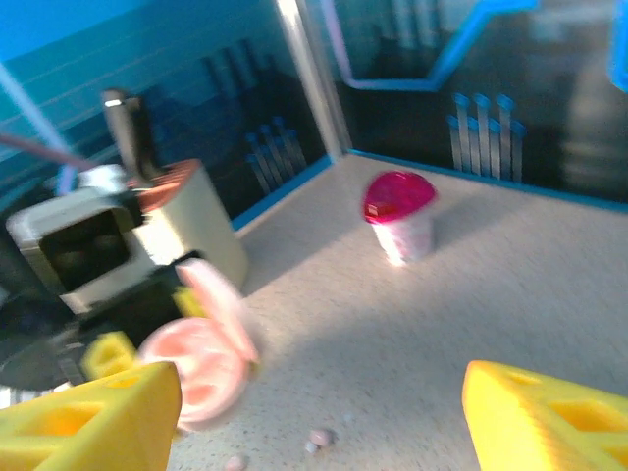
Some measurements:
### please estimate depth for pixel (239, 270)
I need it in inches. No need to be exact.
~25 in

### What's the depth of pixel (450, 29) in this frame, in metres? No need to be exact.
~0.56 m

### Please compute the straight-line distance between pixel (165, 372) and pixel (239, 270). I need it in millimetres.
~547 mm

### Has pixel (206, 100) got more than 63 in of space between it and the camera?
No

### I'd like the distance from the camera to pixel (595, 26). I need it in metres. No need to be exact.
~0.43 m

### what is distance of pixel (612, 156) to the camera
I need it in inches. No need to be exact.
~19 in

